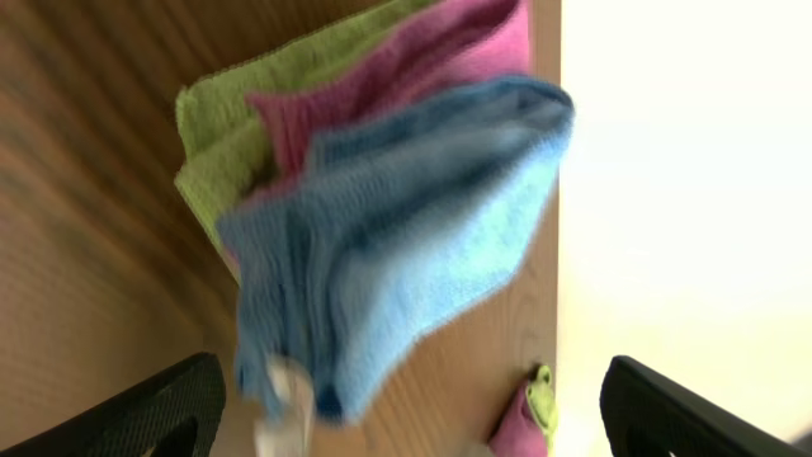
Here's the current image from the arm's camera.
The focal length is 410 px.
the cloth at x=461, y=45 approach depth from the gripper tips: 0.113 m.
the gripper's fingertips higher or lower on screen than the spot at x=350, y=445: Higher.
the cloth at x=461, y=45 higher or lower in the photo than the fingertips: Higher.
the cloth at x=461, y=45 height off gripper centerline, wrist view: Up: 0.066 m.
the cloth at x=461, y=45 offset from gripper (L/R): Right: 0.022 m.
